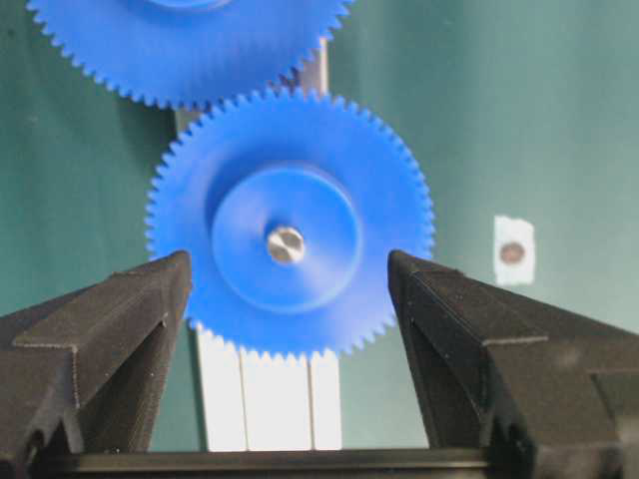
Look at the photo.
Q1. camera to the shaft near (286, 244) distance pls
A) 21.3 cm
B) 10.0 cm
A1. A

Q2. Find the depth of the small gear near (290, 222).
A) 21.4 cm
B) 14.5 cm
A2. A

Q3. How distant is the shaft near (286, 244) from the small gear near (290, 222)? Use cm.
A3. 0.8 cm

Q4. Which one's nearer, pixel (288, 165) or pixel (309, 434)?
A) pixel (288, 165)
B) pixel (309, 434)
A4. A

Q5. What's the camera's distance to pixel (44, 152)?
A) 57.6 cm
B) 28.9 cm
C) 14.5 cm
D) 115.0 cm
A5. B

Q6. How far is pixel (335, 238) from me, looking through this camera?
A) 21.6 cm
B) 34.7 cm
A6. A

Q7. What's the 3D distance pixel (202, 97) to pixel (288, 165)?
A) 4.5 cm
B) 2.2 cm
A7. A

